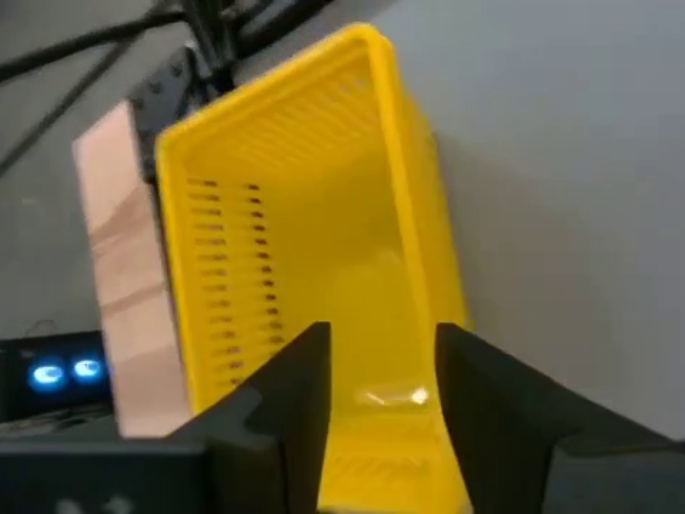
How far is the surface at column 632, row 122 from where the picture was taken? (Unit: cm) 17 cm
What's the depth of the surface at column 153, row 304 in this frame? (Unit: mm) 310 mm
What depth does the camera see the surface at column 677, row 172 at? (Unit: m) 0.16 m
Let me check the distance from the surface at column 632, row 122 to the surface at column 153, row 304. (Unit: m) 0.29 m
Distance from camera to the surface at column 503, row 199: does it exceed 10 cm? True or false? True
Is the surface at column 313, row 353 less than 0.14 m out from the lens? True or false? True
